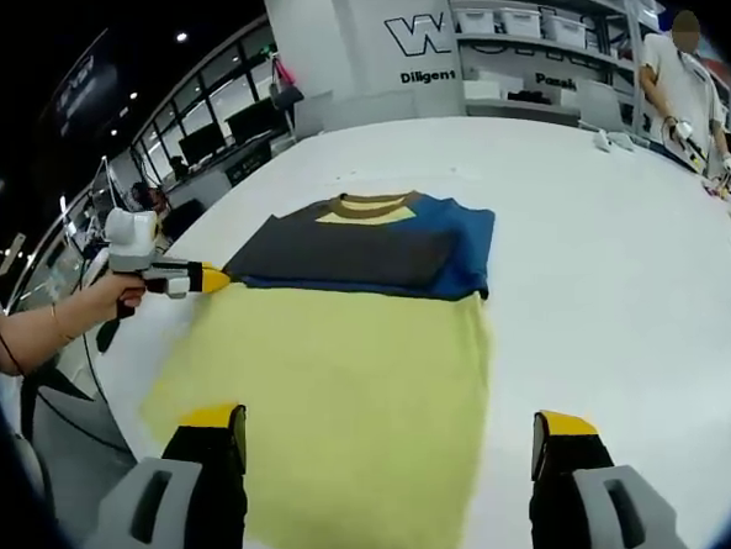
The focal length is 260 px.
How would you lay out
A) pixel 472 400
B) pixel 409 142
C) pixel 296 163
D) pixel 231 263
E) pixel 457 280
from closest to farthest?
pixel 472 400 < pixel 457 280 < pixel 231 263 < pixel 409 142 < pixel 296 163

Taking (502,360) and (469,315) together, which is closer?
(502,360)

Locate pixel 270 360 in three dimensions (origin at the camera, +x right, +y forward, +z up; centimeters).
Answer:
(-8.9, 21.9, -7.8)

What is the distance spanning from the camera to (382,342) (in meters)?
0.205

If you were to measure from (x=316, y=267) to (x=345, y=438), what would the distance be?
0.189 m

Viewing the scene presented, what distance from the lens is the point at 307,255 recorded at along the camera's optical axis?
1.035 ft

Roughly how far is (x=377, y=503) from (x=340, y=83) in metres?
2.734

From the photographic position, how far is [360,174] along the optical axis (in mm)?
500

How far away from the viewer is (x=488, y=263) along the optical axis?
9.40 inches

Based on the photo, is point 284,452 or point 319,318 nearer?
point 284,452

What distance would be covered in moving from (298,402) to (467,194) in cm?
34.2

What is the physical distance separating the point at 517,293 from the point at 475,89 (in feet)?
6.336

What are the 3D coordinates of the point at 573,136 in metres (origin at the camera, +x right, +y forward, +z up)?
(0.630, 0.528, 0.453)

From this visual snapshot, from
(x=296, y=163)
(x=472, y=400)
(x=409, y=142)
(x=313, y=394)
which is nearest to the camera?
(x=472, y=400)

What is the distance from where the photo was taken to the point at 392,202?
367 mm

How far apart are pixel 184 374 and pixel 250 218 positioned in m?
0.344

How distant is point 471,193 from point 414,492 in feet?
1.206

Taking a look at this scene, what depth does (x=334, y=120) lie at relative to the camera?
1.053 metres

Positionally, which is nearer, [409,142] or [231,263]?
[231,263]

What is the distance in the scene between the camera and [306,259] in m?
0.309

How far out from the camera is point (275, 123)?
2365 mm

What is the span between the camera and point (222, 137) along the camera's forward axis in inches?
96.18

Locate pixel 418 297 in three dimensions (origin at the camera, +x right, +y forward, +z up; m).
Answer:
(0.048, 0.230, -0.021)
